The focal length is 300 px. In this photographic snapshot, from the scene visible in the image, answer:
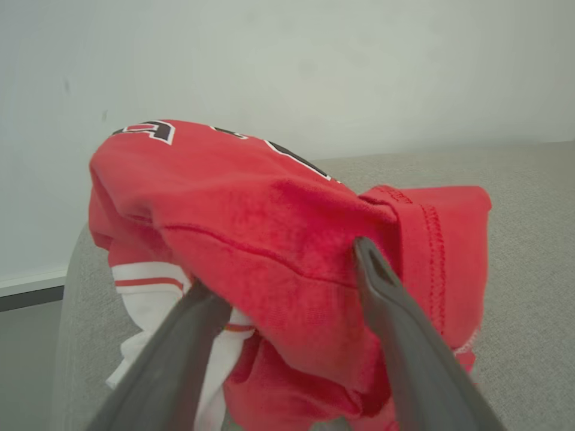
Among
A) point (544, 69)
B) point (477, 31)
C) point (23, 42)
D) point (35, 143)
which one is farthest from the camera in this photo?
point (544, 69)

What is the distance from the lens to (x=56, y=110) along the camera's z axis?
355mm

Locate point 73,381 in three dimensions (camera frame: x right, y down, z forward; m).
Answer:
(-0.130, 0.101, 0.171)

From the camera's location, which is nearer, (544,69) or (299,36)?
(299,36)

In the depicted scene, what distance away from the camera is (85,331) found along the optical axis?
189 millimetres

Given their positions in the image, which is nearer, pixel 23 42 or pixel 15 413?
pixel 23 42

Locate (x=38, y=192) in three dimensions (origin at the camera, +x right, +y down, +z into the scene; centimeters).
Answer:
(-33.9, -3.1, 40.8)

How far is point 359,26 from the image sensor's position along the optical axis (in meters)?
0.386

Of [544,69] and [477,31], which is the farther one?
[544,69]

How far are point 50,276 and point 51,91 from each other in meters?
0.317

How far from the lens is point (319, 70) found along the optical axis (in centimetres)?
41.1

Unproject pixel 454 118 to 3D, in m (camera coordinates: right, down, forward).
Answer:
(0.311, -0.182, 0.526)

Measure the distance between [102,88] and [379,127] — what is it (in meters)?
0.399

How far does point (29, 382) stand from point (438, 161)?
26.07 inches

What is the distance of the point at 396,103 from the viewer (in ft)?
1.558

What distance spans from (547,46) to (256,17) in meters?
0.510

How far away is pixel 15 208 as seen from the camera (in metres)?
0.411

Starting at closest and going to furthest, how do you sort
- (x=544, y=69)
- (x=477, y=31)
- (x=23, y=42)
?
(x=23, y=42), (x=477, y=31), (x=544, y=69)

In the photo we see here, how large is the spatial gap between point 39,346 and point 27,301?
0.088 metres

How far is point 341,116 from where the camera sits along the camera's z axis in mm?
466

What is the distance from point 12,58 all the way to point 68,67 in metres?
0.051

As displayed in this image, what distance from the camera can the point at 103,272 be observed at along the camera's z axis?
0.215 meters

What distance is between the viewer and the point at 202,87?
1.261ft
